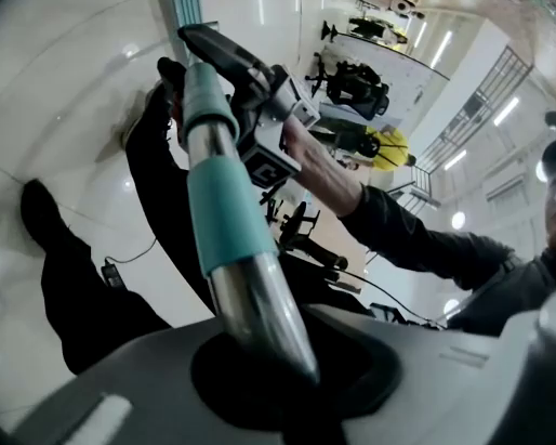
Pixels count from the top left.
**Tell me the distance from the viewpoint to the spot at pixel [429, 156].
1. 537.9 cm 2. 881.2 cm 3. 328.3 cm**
3. 328.3 cm

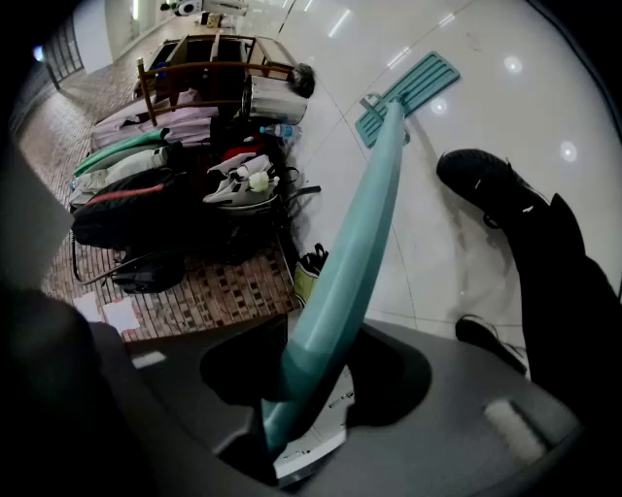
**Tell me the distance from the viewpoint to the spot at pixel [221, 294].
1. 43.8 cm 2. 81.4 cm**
2. 81.4 cm

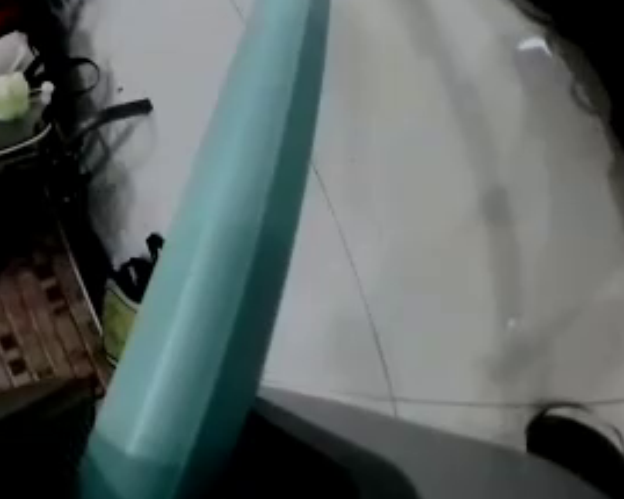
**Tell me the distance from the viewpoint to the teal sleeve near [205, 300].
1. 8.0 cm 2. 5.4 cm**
1. 8.0 cm

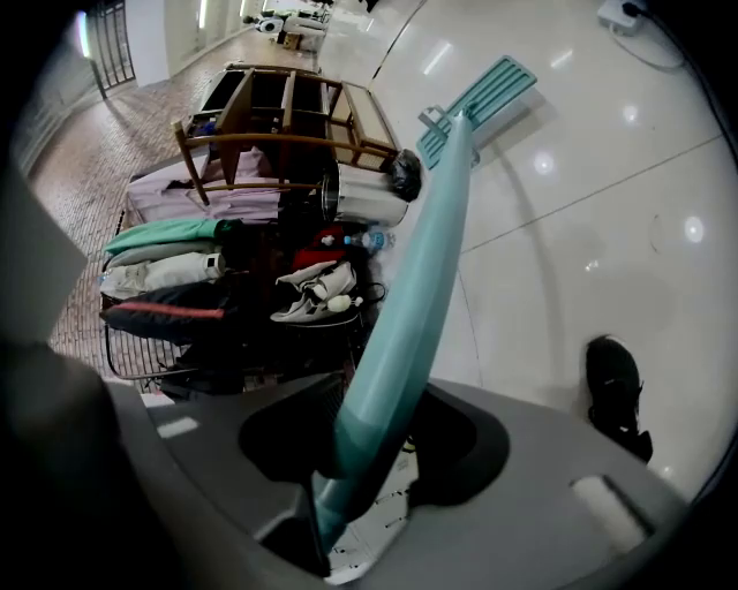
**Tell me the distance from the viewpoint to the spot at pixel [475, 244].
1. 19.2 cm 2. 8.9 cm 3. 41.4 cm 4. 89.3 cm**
3. 41.4 cm

